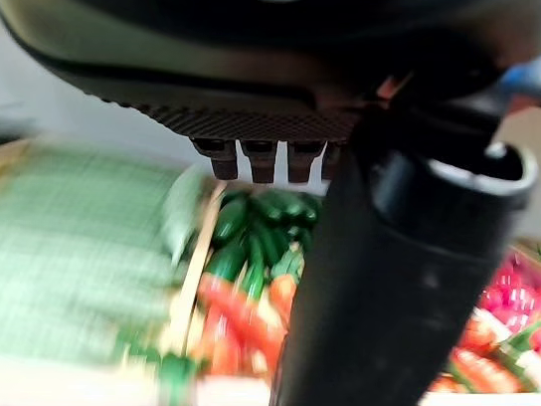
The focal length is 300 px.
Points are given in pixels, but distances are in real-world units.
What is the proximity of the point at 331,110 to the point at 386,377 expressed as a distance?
0.061 m

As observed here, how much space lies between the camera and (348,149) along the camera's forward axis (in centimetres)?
6.3

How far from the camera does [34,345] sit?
0.795ft

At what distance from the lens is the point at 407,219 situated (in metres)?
0.052

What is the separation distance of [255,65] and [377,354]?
63mm

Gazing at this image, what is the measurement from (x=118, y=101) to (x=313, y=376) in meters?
0.079

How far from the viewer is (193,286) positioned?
0.351 meters

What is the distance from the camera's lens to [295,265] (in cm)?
44.7

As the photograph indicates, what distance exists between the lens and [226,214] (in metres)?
0.499

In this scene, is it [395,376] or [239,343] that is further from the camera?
[239,343]

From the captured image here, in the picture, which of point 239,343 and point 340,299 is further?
point 239,343

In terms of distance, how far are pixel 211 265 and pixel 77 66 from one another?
357mm

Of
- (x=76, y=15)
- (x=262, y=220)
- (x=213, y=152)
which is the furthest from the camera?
(x=262, y=220)

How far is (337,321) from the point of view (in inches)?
2.55

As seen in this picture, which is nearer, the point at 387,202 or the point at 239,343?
the point at 387,202

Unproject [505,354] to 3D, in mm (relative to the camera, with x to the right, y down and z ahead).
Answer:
(267, 172, 321)

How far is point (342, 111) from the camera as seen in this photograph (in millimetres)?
68

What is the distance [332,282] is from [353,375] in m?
0.023

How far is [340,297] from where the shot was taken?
63 millimetres

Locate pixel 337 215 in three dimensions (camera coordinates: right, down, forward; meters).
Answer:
(0.014, 0.003, 0.064)

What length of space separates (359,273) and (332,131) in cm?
4.0

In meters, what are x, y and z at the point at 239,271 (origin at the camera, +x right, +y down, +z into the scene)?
(-0.041, 0.091, 0.404)

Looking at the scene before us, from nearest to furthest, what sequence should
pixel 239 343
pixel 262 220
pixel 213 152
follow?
1. pixel 213 152
2. pixel 239 343
3. pixel 262 220
